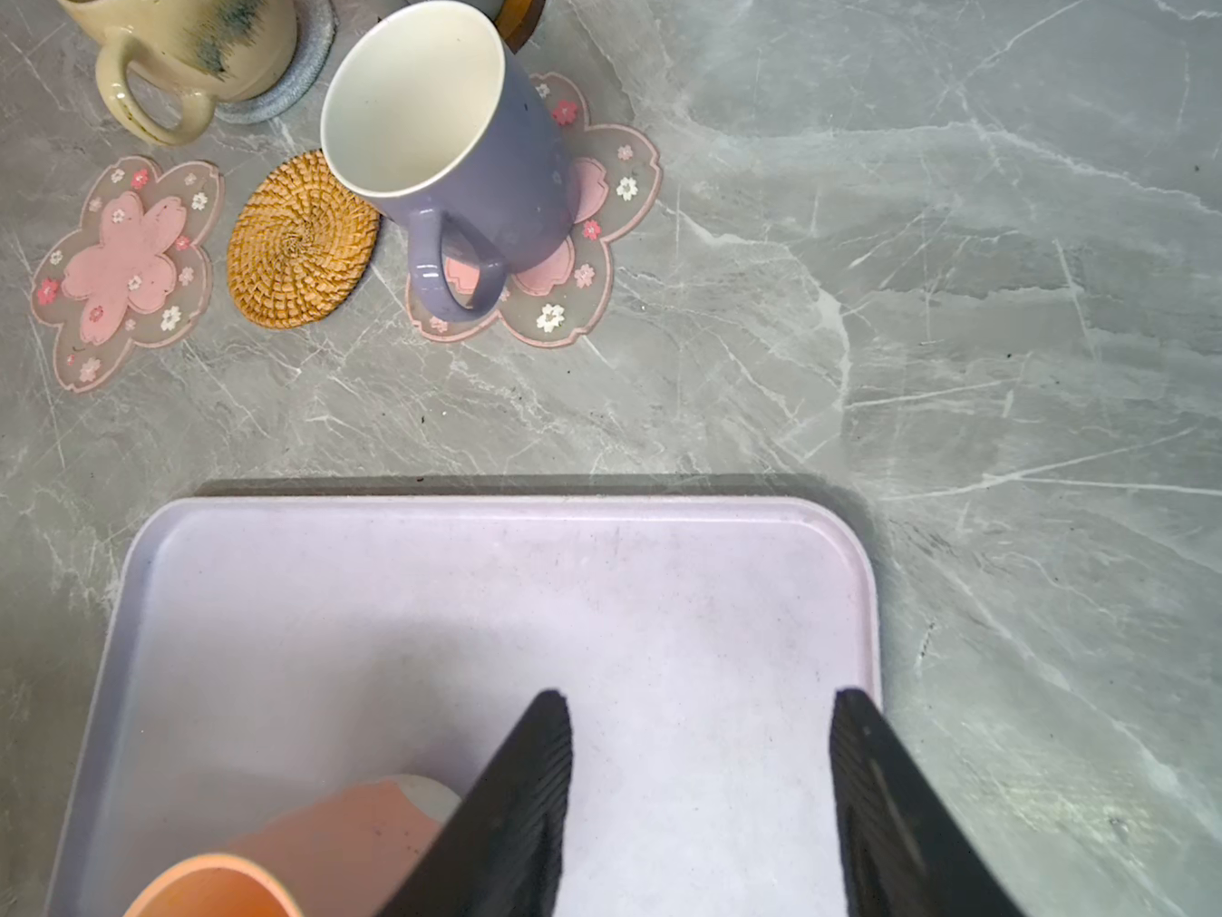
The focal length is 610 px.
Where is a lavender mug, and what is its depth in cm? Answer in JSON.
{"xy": [439, 130], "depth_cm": 30.2}
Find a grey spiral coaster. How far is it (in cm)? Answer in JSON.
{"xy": [263, 107], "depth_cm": 39.6}
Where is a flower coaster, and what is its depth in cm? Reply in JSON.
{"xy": [124, 278], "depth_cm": 39.2}
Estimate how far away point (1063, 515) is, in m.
0.237
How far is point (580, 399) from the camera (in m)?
0.299
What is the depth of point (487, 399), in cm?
31.1
